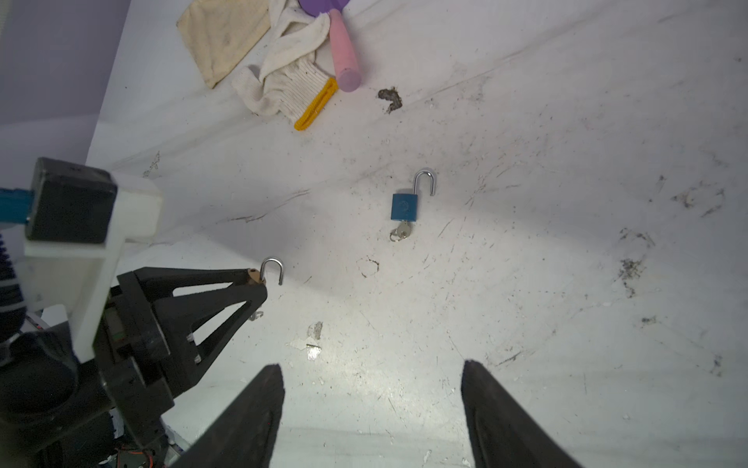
TCP correction for the purple shovel @ (344, 54)	left: 22 millimetres / up: 114 millimetres
finger alignment to the white glove @ (294, 88)	left: 86 millimetres / up: 84 millimetres
the purple shovel @ (344, 54) ahead of fingertips along the approach axis	252 millimetres
sideways alignment to the small silver key @ (403, 229)	right: 36 millimetres
sideways move to the blue padlock @ (403, 200)	right: 36 millimetres
forward TCP travel left to the small silver key @ (403, 229)	167 millimetres
